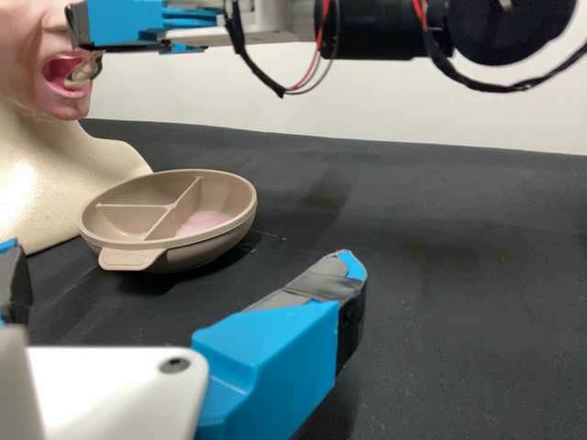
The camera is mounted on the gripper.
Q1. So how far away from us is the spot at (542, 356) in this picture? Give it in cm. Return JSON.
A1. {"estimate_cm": 28.4}

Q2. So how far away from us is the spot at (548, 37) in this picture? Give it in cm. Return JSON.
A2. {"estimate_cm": 23.5}

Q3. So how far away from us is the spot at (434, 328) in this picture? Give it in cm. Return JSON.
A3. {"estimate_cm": 31.1}

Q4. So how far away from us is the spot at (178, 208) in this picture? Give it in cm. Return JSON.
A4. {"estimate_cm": 43.5}

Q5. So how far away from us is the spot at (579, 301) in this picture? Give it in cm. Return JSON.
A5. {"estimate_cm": 32.8}

